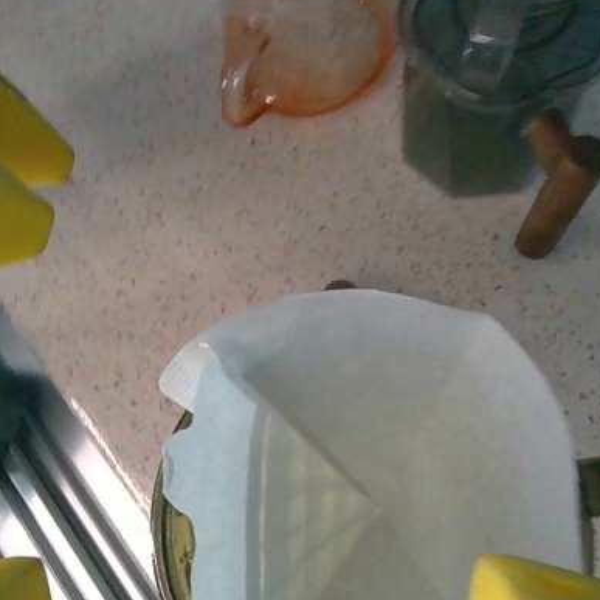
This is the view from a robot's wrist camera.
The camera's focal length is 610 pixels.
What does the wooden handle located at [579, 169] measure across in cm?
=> 1.9 cm
